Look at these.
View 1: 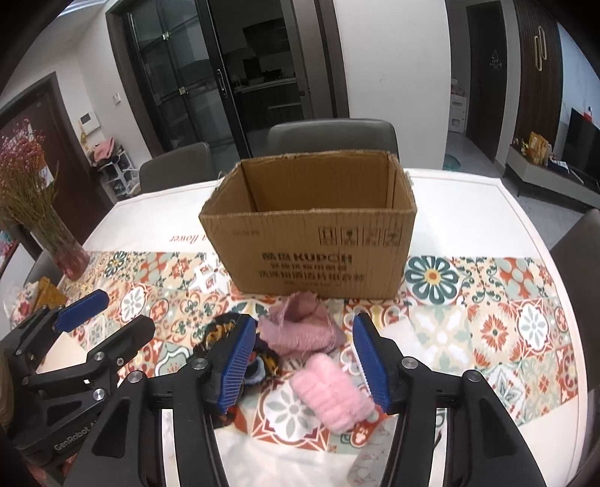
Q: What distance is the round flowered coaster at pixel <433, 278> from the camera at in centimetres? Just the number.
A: 30.5
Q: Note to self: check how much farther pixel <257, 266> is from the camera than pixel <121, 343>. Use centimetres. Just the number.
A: 18.8
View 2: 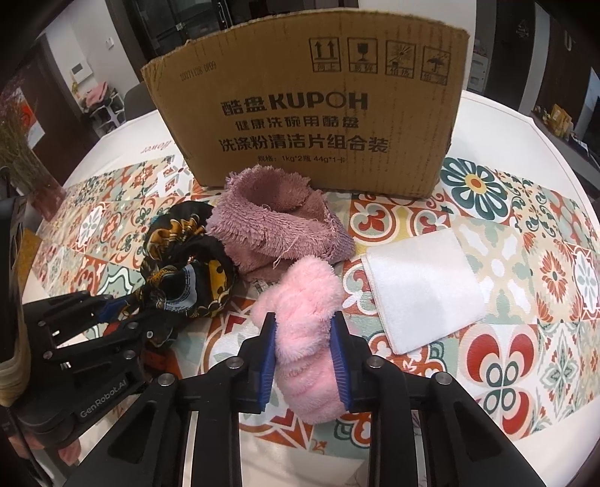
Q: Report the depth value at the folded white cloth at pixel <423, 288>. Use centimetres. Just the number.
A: 14.3
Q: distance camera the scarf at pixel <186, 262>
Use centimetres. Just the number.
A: 13.8
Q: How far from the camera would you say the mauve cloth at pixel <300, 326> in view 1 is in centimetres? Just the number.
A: 24.4
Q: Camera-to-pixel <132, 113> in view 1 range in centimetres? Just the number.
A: 114.1
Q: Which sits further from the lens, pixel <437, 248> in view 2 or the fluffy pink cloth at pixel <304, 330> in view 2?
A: pixel <437, 248> in view 2
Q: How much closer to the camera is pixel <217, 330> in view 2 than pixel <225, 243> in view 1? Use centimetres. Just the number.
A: 10.2
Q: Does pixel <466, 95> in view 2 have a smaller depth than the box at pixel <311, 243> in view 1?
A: no
